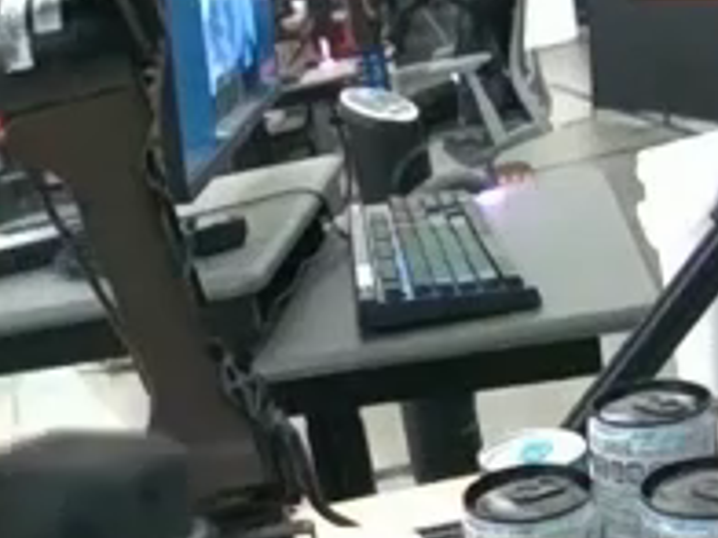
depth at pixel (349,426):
1.087 m.
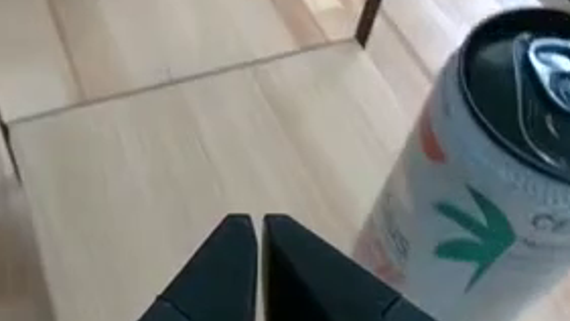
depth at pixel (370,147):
0.338 m.
